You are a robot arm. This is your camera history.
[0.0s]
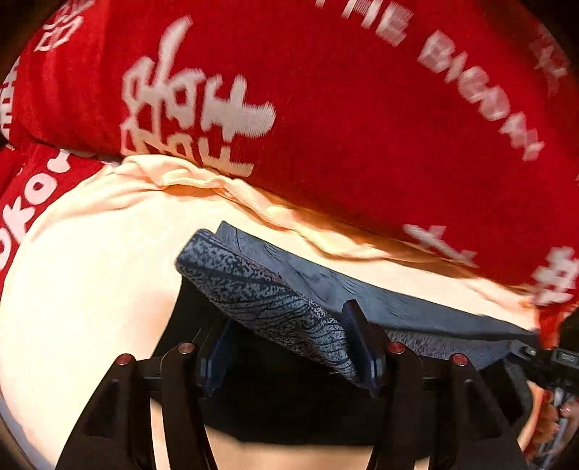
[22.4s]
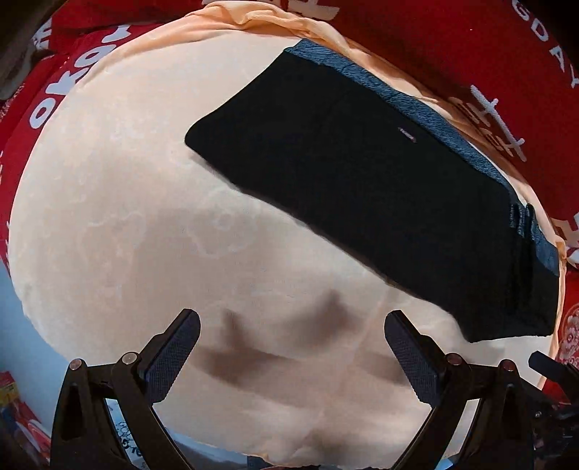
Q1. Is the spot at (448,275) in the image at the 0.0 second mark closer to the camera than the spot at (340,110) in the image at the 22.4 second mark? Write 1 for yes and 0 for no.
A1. 0

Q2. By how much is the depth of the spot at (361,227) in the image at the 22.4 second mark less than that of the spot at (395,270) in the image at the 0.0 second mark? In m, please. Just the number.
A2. 0.06

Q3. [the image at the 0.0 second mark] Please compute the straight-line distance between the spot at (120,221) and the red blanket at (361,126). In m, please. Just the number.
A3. 0.26

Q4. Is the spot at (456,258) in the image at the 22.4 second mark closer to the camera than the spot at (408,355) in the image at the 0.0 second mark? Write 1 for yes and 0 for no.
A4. 0

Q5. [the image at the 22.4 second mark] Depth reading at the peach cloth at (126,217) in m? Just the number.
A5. 0.17

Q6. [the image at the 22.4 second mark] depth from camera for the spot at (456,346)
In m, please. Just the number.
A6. 0.19

